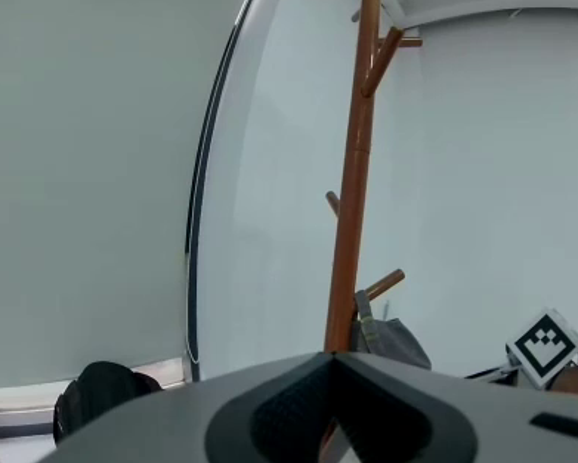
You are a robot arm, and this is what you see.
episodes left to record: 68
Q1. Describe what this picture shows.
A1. A wrist or gripper camera view of a room with pale walls, a brown wooden coat rack with a grey fabric item hanging on it, a black item at lower left, and a black-and-white square marker at right.

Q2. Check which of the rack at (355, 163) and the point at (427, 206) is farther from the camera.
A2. My answer is the point at (427, 206).

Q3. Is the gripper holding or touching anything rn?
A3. No, it doesn't appear to be holding or touching anything.

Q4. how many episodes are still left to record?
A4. There are 68 episodes left to record.

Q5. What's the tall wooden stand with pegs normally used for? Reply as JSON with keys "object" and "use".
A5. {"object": "wooden coat rack", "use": "hanging coats, bags and hats"}

